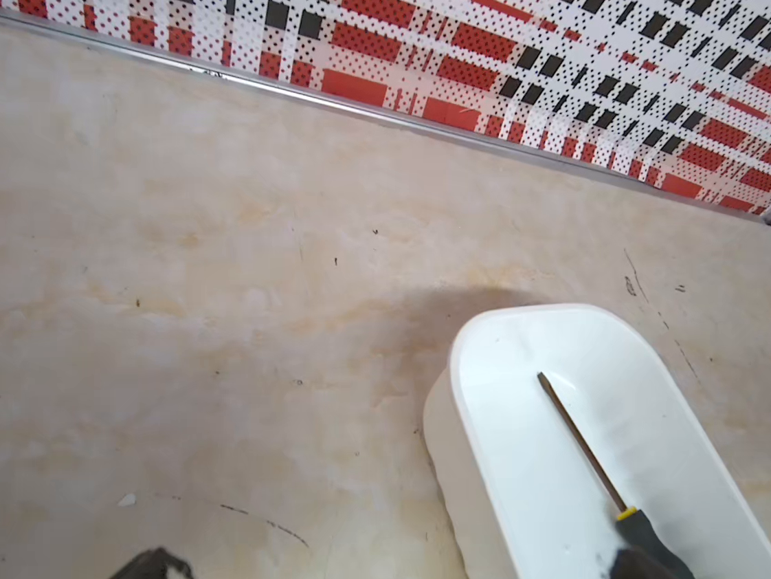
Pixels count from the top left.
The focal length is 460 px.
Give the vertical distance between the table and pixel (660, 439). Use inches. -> 1.6
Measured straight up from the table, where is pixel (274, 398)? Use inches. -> 0.0
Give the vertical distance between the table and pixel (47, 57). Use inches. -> 0.0
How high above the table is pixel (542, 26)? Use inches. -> 3.8
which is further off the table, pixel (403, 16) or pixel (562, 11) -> pixel (562, 11)
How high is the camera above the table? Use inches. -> 9.6
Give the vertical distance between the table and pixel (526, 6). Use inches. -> 4.3
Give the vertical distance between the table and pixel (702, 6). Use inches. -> 6.4
